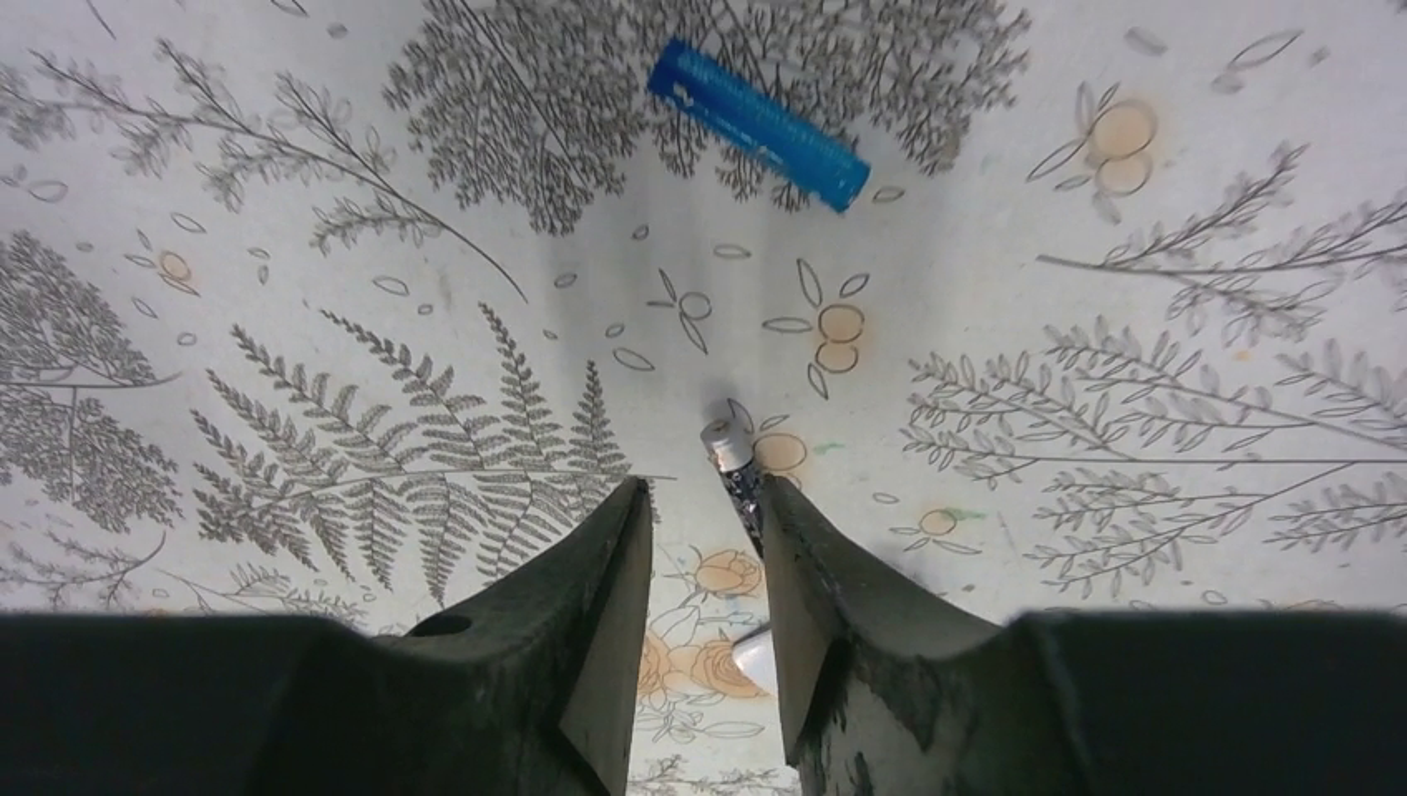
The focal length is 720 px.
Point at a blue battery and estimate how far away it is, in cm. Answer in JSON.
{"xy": [759, 125], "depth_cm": 12.6}
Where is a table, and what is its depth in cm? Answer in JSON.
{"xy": [1064, 299], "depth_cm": 14.2}
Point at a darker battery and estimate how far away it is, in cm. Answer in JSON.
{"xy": [732, 470], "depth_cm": 17.0}
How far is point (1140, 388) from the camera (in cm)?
14.9
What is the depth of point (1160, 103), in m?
0.122
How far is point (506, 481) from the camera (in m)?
0.194
